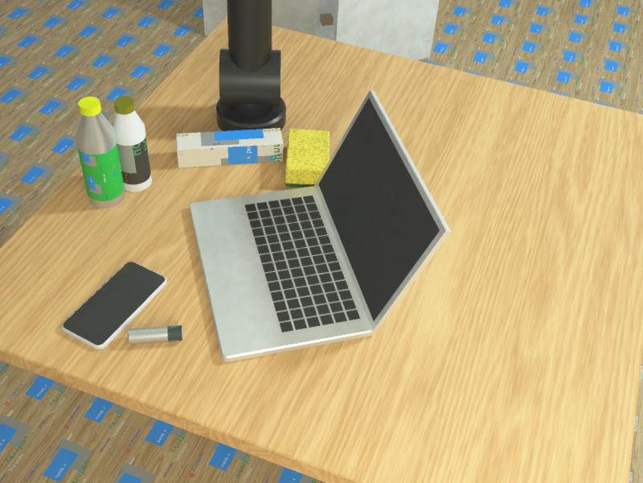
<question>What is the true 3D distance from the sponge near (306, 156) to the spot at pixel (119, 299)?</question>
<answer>15.4 inches.</answer>
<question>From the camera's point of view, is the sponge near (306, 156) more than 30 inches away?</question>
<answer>Yes.</answer>
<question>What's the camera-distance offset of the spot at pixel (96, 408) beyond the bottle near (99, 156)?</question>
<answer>23.7 inches.</answer>
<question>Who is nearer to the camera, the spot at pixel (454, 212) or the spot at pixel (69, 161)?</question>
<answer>The spot at pixel (454, 212).</answer>
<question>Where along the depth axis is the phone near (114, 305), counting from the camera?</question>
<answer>42.9 inches.</answer>
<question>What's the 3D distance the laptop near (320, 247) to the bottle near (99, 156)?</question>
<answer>14.0 inches.</answer>
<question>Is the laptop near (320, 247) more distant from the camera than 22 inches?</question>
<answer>Yes.</answer>
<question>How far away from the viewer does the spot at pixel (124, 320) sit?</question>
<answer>42.2 inches.</answer>
